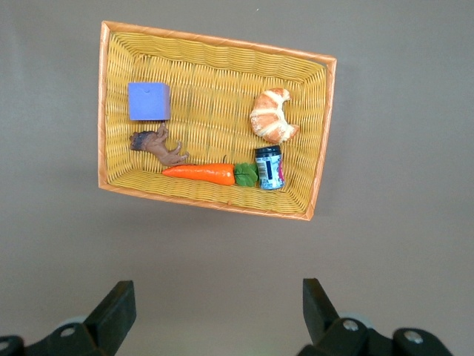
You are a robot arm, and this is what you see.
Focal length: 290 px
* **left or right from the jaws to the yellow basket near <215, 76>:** Left
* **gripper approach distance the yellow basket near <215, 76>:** 39.4 cm
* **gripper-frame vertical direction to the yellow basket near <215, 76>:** Up
